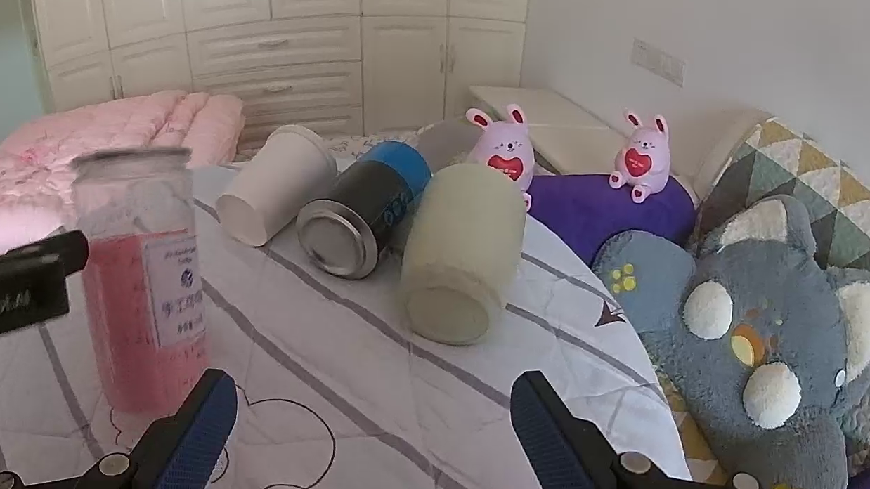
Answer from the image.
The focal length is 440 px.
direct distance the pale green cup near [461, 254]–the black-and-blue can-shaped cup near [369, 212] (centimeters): 7.7
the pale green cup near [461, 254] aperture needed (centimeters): 6.9
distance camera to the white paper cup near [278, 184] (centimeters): 32.9
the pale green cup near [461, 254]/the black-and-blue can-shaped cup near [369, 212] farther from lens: black-and-blue can-shaped cup
